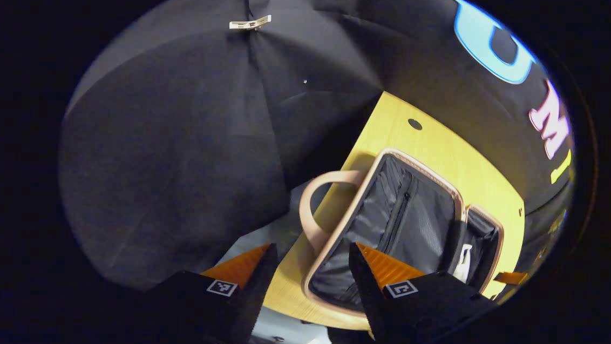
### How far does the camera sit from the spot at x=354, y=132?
Depth: 82.8 centimeters.

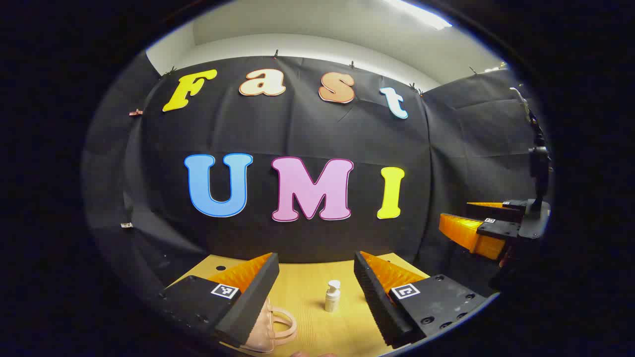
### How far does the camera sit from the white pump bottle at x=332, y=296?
Depth: 35.1 centimeters.

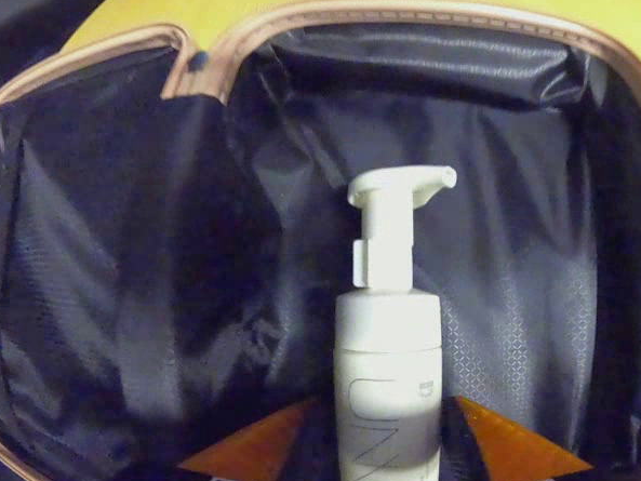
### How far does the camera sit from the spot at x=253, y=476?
Depth: 7.5 centimeters.

